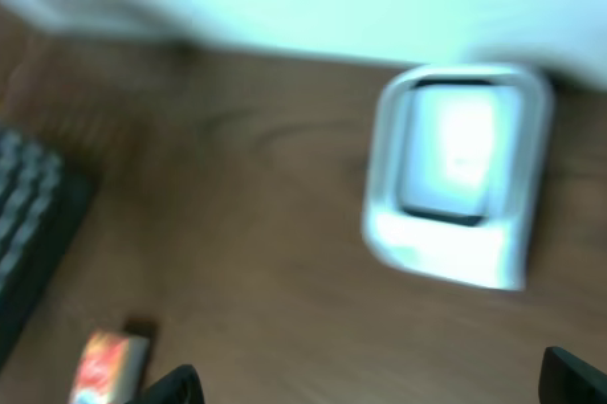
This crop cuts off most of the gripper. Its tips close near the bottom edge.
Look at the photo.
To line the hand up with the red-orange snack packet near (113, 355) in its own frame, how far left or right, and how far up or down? Left by 21.9 centimetres / down by 18.3 centimetres
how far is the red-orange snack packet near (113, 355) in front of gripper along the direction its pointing Around 22.8 centimetres
